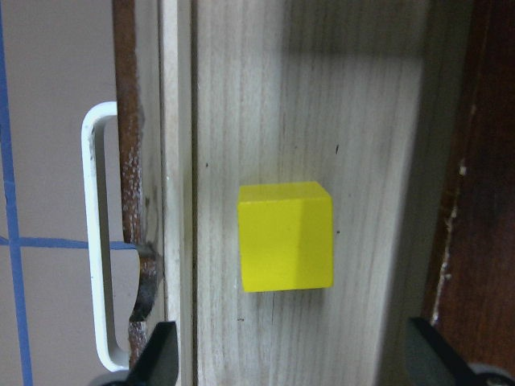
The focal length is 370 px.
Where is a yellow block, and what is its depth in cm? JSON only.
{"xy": [285, 219], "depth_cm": 19.1}
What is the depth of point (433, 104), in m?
0.230
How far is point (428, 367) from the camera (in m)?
0.124
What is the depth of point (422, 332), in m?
0.130
